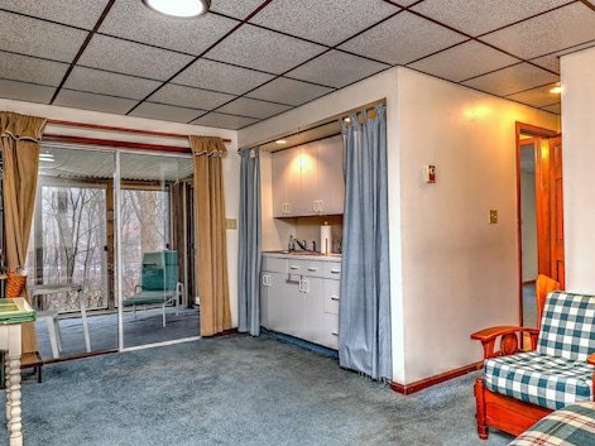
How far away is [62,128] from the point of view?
4642 millimetres

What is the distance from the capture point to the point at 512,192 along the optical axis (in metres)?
4.15

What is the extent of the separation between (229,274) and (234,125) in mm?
1736

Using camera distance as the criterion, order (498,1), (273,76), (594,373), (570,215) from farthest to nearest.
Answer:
(273,76)
(570,215)
(498,1)
(594,373)

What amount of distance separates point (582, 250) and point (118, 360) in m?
4.11

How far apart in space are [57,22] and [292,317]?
329cm

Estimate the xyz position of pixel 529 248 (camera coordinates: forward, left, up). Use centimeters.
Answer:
(956, -505, -55)

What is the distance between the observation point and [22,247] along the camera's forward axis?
424 cm

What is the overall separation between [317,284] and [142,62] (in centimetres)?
244

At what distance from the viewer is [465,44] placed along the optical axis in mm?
2964

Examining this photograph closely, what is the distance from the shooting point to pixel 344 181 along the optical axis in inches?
167

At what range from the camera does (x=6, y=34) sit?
2.94 m

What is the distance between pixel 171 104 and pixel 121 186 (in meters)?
1.10

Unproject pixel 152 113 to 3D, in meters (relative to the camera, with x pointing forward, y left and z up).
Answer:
(4.81, 1.46, 1.11)

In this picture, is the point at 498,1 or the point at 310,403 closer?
the point at 498,1

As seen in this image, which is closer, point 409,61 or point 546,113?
point 409,61

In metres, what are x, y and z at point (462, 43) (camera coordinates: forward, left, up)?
(2.95, -1.09, 1.18)

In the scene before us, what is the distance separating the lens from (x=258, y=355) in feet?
14.6

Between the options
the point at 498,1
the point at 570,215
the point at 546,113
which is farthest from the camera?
the point at 546,113

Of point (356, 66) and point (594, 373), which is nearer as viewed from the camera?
point (594, 373)

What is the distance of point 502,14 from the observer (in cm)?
253

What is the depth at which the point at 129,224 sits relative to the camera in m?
5.02

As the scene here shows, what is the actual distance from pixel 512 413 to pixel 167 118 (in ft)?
13.9
